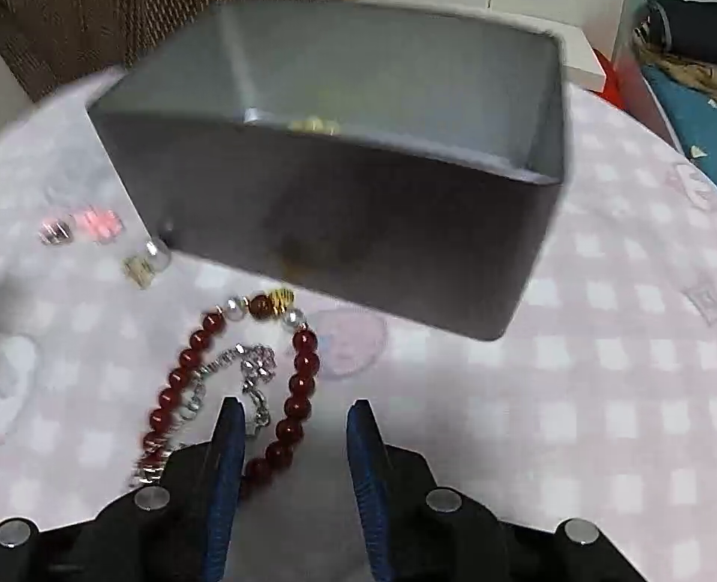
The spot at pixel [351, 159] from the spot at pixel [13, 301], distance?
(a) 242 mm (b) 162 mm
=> (b) 162 mm
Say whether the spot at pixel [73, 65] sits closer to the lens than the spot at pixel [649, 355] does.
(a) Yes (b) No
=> (b) No
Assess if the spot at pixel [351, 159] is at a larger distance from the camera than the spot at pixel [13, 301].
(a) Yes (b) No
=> (b) No
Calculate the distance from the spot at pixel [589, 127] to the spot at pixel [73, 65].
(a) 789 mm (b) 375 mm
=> (a) 789 mm
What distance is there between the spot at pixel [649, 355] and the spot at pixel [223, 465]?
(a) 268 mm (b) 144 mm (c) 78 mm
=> (b) 144 mm
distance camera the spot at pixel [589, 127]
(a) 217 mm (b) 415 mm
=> (a) 217 mm
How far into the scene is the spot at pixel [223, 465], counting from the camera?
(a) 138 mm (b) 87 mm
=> (b) 87 mm
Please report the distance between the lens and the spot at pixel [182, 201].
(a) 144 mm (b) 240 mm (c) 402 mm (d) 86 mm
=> (a) 144 mm
